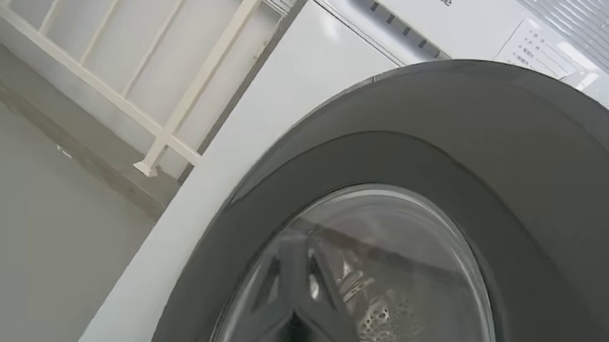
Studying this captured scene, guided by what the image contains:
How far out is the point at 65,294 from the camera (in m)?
0.80

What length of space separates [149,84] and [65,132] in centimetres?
29.1

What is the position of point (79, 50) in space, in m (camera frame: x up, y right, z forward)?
(0.373, -0.690, 1.230)

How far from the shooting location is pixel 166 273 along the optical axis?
504 millimetres

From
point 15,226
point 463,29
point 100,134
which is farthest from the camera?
point 100,134

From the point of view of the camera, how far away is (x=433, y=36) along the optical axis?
44.4 centimetres

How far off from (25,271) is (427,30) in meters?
0.85

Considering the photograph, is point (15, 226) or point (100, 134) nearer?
point (15, 226)

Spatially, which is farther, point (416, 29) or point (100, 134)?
point (100, 134)

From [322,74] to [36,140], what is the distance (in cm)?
110.1

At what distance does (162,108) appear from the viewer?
1.24 metres

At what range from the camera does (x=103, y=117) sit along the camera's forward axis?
130.9 centimetres

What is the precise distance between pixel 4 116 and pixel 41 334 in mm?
802

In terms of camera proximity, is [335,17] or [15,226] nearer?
[335,17]

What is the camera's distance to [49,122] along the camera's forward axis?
3.980 ft

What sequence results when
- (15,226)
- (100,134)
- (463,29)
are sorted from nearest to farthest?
(463,29)
(15,226)
(100,134)

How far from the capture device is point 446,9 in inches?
17.55

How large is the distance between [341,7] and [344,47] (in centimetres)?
4.4

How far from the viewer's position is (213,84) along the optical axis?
1.22m

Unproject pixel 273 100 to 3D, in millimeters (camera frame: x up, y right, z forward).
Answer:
(81, -37, 469)

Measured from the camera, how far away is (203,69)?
1188mm

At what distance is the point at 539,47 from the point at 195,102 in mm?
983

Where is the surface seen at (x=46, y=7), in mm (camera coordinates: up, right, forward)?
(503, -788, 1216)
